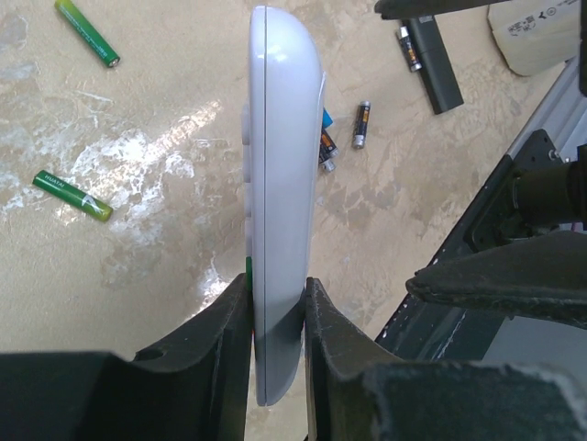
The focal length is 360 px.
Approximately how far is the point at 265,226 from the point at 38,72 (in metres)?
0.205

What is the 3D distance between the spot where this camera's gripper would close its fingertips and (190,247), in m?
0.117

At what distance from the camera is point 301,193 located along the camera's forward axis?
0.098m

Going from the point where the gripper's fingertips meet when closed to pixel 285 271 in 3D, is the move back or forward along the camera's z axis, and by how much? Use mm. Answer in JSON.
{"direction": "back", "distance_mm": 38}

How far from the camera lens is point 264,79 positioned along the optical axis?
0.265ft

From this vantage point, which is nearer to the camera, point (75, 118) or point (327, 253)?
point (75, 118)

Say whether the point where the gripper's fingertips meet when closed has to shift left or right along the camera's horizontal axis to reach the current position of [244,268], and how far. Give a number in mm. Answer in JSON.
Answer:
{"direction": "left", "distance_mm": 32}

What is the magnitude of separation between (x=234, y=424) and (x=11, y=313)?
17.4cm

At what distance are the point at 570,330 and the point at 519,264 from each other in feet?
1.416

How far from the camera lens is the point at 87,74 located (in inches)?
8.75

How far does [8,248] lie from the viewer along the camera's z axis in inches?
7.79

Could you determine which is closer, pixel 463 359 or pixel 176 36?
pixel 176 36

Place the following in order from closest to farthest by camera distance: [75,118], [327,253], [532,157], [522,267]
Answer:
[522,267] → [75,118] → [327,253] → [532,157]

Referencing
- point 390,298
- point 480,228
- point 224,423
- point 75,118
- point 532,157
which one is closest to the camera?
point 224,423

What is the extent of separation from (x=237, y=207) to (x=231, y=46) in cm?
12.2

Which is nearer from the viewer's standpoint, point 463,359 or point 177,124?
point 177,124

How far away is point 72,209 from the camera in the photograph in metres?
0.214

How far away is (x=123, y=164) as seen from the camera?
228 millimetres

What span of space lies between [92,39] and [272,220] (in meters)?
0.202

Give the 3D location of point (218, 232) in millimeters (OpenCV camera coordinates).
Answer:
(-57, 7, 254)

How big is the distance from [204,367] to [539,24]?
48.0 cm

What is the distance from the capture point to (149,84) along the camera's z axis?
9.41 inches

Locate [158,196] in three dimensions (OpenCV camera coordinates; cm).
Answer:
(-9.4, -1.8, 23.7)

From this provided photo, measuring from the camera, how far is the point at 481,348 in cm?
35.8

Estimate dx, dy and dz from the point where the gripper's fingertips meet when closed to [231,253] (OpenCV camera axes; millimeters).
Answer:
(-40, -3, 109)

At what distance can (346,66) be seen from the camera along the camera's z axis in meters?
0.317

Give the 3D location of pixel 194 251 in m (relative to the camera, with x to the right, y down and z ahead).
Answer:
(-0.072, 0.019, 0.245)
